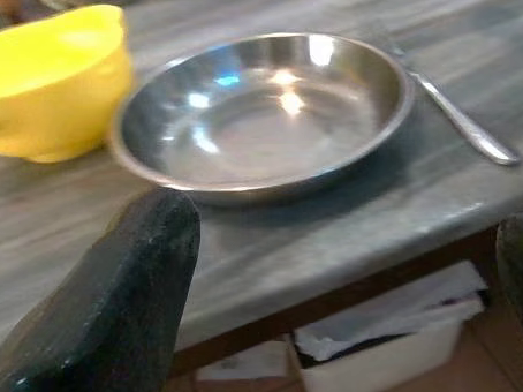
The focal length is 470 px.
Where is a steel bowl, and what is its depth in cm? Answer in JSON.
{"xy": [262, 113], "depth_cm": 29.8}
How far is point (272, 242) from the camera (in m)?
0.221
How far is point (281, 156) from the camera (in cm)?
27.0
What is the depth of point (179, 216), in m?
0.090
